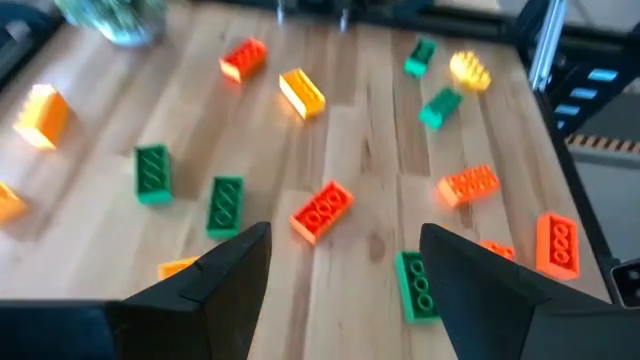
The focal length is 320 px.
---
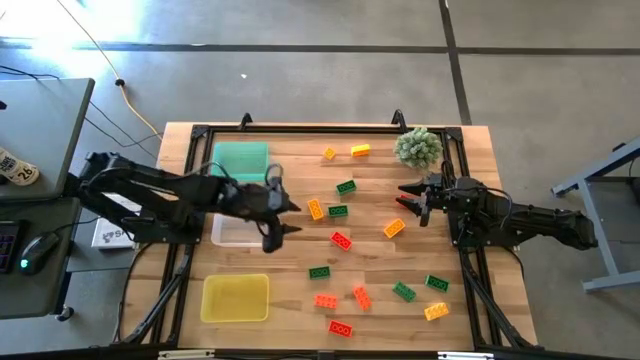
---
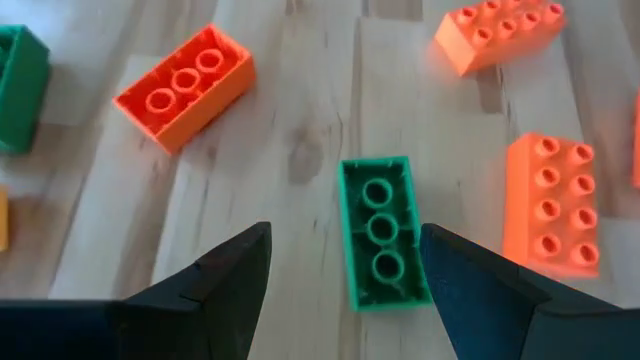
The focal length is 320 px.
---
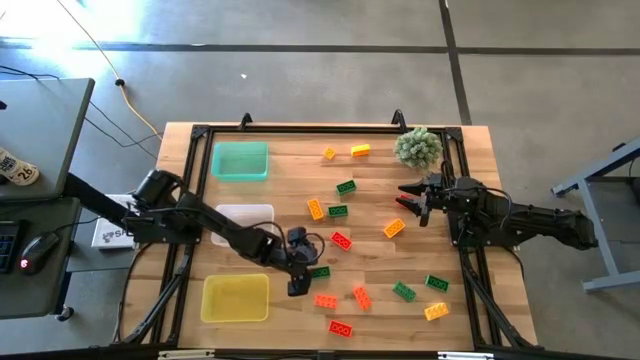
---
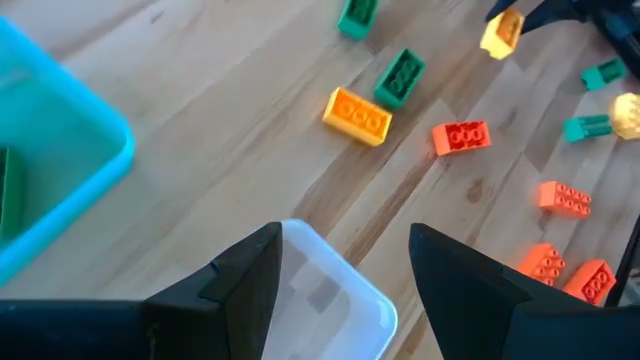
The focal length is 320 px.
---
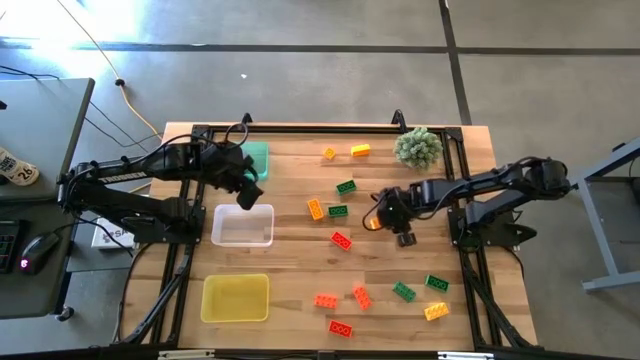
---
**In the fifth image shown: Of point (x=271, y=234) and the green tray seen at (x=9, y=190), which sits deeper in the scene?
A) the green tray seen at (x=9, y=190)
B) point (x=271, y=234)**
A

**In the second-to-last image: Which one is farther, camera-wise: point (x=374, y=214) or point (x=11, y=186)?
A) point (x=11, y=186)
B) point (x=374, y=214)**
B

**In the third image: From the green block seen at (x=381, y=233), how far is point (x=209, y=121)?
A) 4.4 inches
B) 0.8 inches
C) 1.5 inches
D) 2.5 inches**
A

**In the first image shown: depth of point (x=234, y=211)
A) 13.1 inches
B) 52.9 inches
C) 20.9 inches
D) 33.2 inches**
A

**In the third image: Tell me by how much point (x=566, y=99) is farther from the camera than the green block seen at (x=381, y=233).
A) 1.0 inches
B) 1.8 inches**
B

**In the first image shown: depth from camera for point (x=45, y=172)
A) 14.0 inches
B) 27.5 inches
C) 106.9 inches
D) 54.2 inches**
A

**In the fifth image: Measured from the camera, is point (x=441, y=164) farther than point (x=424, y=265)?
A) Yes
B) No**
A

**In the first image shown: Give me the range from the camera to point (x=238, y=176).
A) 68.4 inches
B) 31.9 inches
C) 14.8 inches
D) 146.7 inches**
C

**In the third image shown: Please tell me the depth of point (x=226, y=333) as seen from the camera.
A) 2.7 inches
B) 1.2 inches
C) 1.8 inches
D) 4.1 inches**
A

